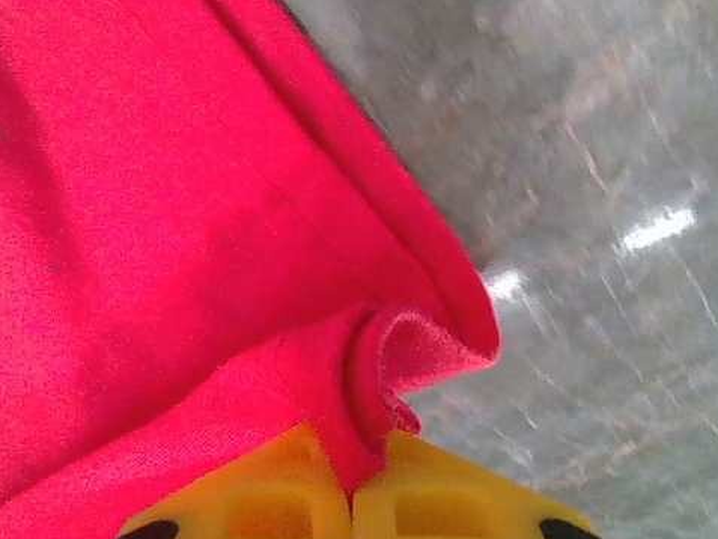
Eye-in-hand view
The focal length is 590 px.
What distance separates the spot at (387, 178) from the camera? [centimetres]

Looks like 11.4 centimetres.

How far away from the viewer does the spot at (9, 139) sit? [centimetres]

It's roughly 12.0 centimetres from the lens.

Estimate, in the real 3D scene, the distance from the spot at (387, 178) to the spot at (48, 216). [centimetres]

Looks like 7.4 centimetres.

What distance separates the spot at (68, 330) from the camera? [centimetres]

Roughly 14.0 centimetres from the viewpoint.

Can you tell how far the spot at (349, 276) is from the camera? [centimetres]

Roughly 12.4 centimetres from the viewpoint.

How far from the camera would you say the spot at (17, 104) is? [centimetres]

I'd say 11.6 centimetres.

